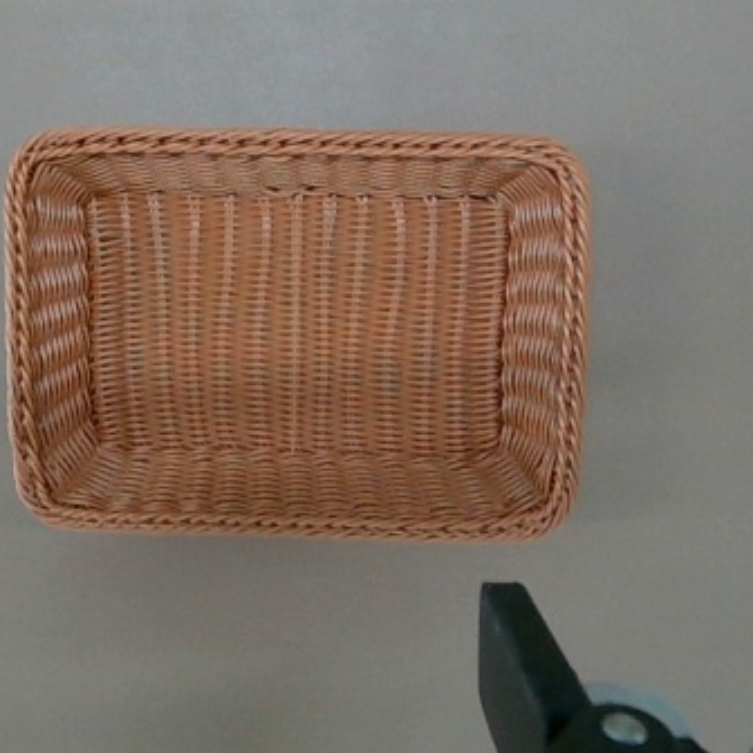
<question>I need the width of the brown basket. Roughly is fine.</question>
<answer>34 centimetres</answer>
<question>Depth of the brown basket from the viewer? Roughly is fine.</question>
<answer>58 centimetres</answer>
